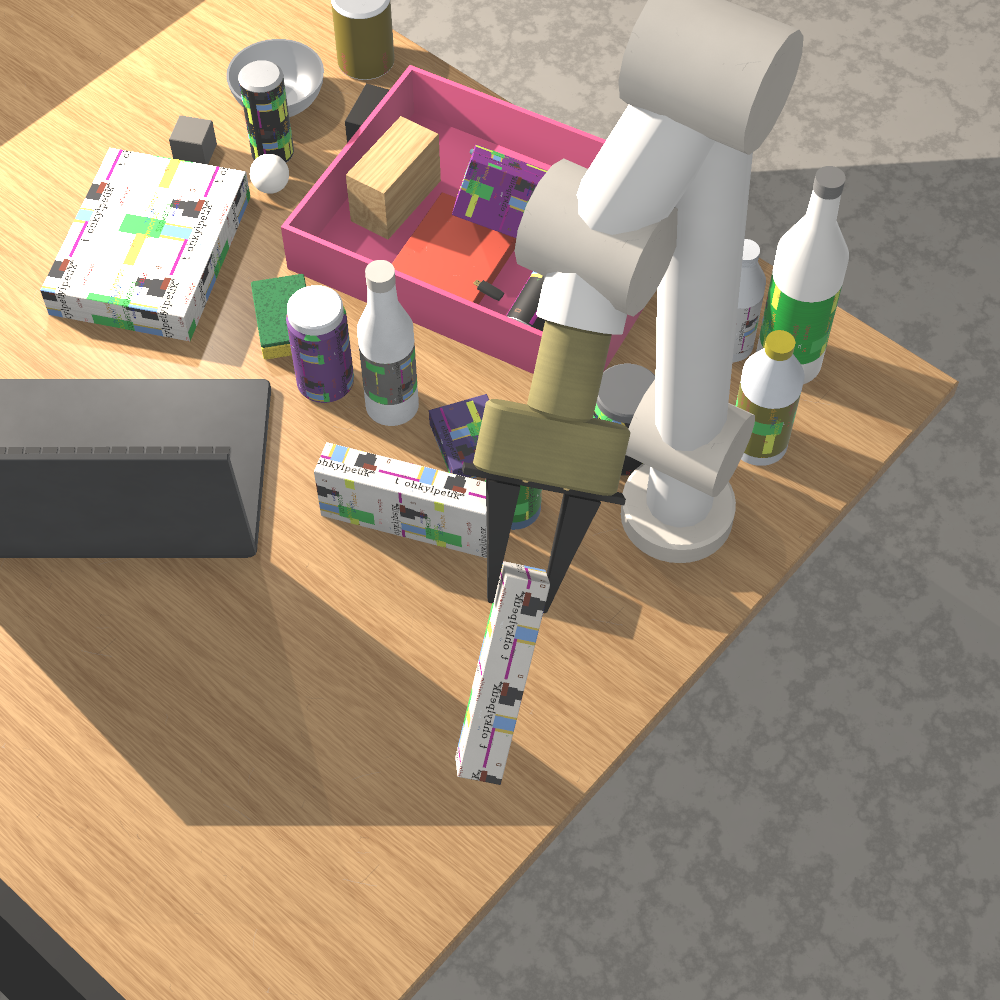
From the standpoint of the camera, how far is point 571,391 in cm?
136.3

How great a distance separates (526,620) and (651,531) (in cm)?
43.4

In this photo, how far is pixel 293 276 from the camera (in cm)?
201.0

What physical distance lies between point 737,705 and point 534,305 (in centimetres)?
100.9

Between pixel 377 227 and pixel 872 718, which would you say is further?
pixel 872 718

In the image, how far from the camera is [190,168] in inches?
81.83

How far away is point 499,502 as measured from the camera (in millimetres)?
1391

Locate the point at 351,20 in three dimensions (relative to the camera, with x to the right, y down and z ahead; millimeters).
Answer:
(-184, -594, 2136)

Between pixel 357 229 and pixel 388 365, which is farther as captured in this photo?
pixel 357 229

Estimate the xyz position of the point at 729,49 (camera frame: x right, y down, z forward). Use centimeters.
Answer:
(15.8, -30.9, 118.3)

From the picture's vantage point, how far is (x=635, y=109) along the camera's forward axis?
1255 millimetres

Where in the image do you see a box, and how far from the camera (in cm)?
[402, 499], 178.6 cm

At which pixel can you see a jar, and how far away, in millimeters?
(320, 343), 1849 millimeters

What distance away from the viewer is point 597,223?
1.313 metres

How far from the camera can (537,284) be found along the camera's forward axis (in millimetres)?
1954

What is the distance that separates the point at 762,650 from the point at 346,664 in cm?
116.6

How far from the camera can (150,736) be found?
1.726 meters

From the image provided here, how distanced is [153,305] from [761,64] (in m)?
0.978

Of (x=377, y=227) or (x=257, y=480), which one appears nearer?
(x=257, y=480)
